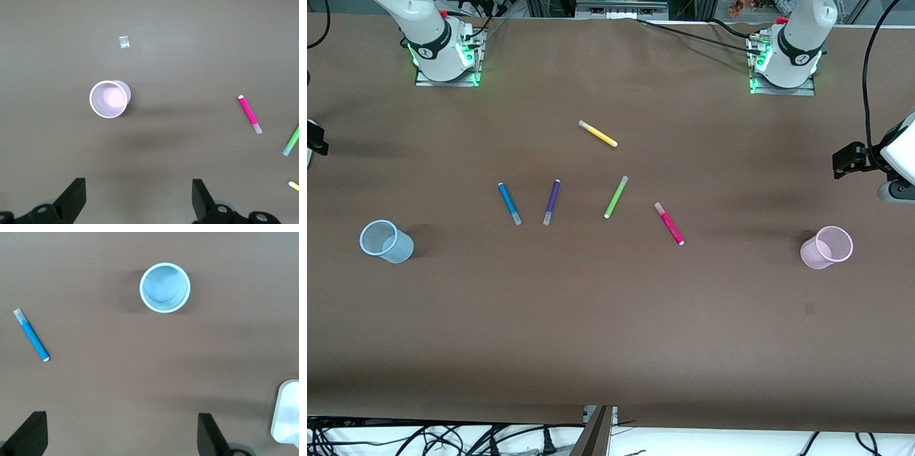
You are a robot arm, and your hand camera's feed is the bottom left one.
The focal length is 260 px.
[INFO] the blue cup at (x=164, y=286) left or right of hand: right
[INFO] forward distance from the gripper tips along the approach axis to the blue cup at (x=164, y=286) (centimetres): 40
